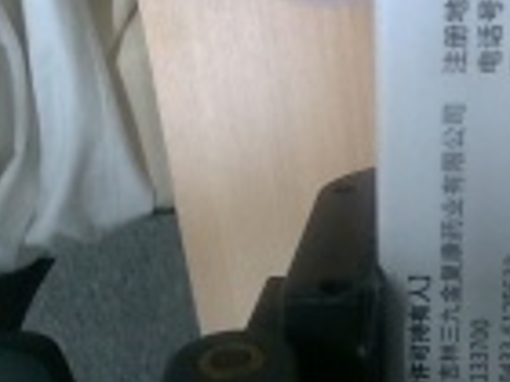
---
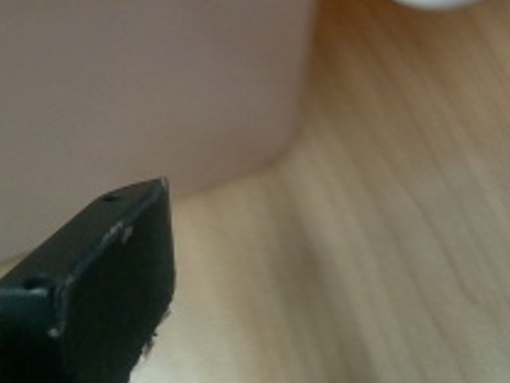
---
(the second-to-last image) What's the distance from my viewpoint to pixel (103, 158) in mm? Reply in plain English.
The camera is separated from pixel (103, 158) by 414mm.
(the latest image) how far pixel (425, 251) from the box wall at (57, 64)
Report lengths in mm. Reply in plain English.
The segment joining pixel (425, 251) and the box wall at (57, 64) has a length of 133mm.
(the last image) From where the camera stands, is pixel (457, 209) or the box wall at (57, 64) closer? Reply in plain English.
Of pixel (457, 209) and the box wall at (57, 64), the lower depth value goes to the box wall at (57, 64).
